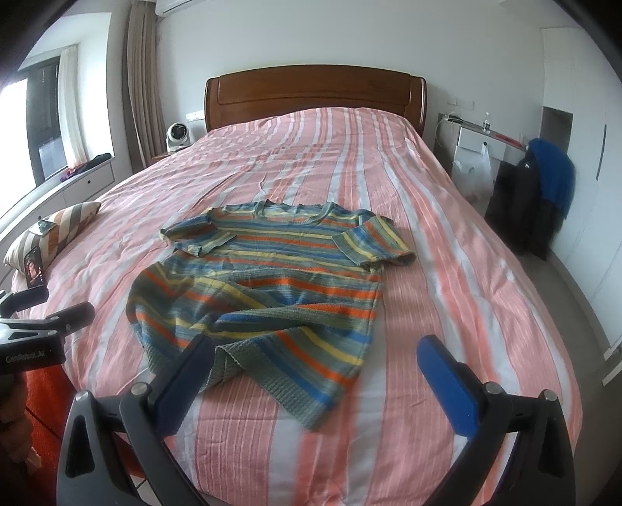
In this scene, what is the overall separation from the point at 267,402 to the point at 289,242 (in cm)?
28.2

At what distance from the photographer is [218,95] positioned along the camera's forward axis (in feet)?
5.067

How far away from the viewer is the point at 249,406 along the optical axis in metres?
0.207

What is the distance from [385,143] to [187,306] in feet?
4.560

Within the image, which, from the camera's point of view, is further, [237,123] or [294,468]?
[237,123]

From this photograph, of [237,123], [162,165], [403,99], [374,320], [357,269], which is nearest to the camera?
[374,320]

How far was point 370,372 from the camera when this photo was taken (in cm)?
23.9

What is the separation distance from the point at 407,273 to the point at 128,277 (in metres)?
0.495

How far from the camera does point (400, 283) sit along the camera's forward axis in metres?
0.353

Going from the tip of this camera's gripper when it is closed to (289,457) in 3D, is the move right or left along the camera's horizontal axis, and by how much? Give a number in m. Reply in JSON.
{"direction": "left", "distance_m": 0.023}

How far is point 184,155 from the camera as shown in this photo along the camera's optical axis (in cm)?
112.4

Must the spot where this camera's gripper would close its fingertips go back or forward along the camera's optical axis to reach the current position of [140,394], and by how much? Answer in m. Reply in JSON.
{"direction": "back", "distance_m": 0.073}

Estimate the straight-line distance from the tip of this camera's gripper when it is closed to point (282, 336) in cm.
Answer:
13.6

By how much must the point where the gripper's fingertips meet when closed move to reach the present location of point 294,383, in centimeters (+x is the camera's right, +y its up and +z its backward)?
(-2.0, -8.4, -9.7)

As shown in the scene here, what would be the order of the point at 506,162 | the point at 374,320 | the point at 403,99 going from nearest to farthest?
the point at 374,320 < the point at 506,162 < the point at 403,99

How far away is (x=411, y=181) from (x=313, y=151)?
0.540m

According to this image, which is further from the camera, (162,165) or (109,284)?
(162,165)

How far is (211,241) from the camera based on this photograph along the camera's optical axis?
1.396ft

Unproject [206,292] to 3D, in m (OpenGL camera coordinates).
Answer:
(-0.141, -0.035, -0.293)

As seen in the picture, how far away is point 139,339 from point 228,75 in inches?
83.81

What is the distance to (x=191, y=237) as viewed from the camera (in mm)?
427

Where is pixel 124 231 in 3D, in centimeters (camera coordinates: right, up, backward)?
(-48.7, 9.0, -47.2)

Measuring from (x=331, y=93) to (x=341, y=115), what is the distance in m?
0.327

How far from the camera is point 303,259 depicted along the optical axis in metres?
0.388

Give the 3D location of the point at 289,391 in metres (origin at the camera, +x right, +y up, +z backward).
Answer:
(-0.024, -0.127, -0.220)

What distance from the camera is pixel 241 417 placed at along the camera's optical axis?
0.198m

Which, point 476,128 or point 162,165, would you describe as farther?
point 476,128
